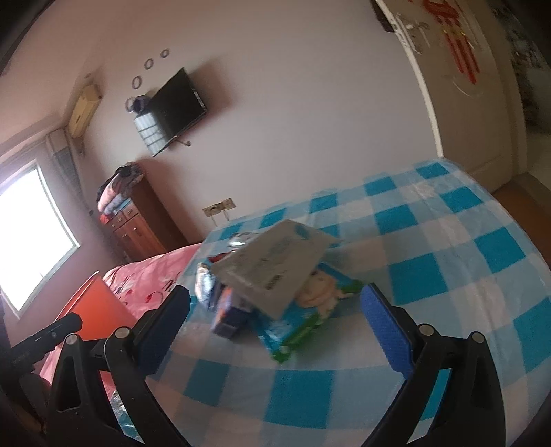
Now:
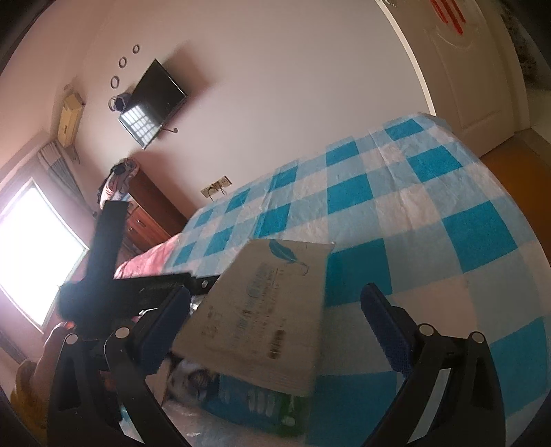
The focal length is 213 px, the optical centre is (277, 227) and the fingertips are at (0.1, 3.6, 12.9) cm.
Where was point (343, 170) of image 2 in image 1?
[385, 200]
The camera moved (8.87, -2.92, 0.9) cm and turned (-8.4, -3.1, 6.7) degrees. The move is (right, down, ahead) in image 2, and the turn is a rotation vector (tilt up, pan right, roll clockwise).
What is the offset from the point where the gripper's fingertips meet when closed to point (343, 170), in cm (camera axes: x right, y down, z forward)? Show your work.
In image 1: (385, 200)
Lens distortion: too large to triangulate
Depth: about 28.0 cm
Right of the camera: about 9.3 cm
Down from the camera: about -8.0 cm
Offset = (right, down, depth) - fingertips = (9.3, -8.0, 28.0) - (0.1, 3.6, 12.9) = (9.2, -11.6, 15.1) cm
Between the fingers? no
